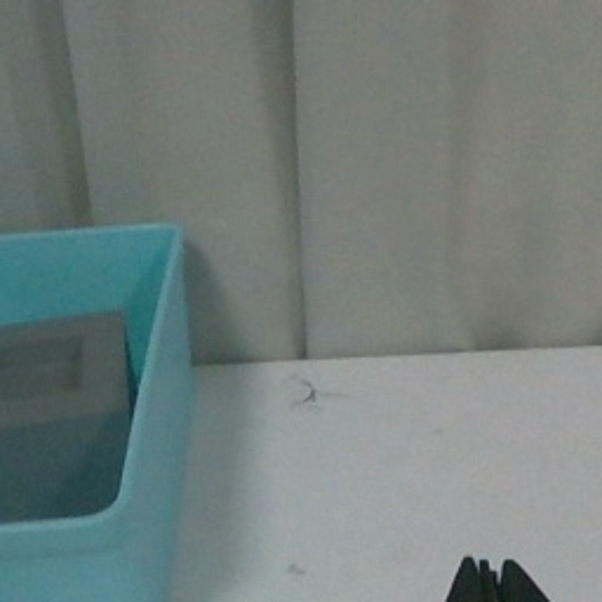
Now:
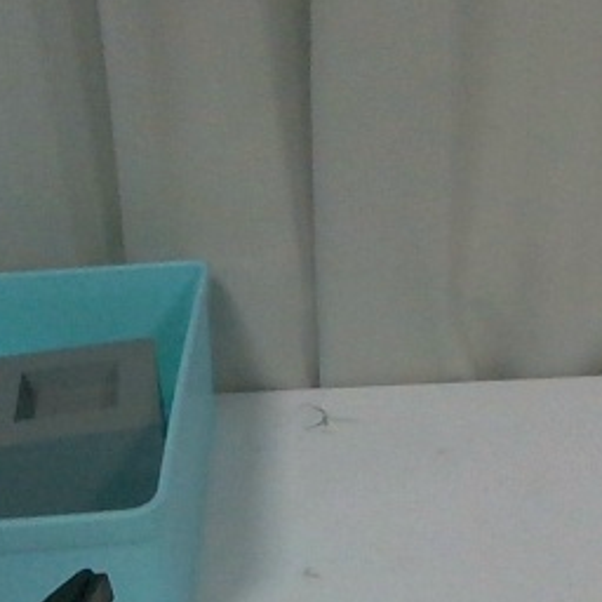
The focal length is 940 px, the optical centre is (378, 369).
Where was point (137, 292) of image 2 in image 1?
[106, 258]
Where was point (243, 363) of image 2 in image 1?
[223, 332]
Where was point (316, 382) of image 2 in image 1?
[303, 352]
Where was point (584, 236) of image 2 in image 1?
[594, 195]
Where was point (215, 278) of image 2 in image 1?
[190, 241]
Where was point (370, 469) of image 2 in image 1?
[361, 450]
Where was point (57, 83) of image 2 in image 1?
[9, 25]
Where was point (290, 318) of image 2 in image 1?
[274, 285]
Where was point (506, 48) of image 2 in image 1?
out of view
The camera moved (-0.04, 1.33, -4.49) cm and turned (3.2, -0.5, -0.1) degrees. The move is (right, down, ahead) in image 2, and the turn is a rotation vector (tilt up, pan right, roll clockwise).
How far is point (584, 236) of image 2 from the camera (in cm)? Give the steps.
In image 1: (594, 195)
Lens distortion: small
Corrected for the turn = (594, 195) rotated by (-3.2, 0.5, 0.1) degrees = (601, 249)
Parallax in x = 601 - 584 = 17 px
Pixels from centre = 601 - 378 = 223 px
Depth = (focal length * move right - pixels from centre * move ahead) / parallax = (940 * (-0.04) - 223 * (-4.49)) / 17 = (-37.6 - (-1001.27)) / 17 = 963.67 / 17 = 56.7 cm
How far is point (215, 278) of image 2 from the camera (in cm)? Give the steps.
In image 1: (190, 241)
Lens distortion: small
Corrected for the turn = (190, 241) rotated by (-3.2, 0.5, 0.1) degrees = (200, 294)
Parallax in y = 294 - 278 = 16 px
Pixels from centre = 294 - 369 = -75 px
Depth = (focal length * move down - pixels from centre * move ahead) / parallax = (940 * 1.33 - (-75) * (-4.49)) / 16 = (1250.2 - 336.75) / 16 = 913.45 / 16 = 57.1 cm
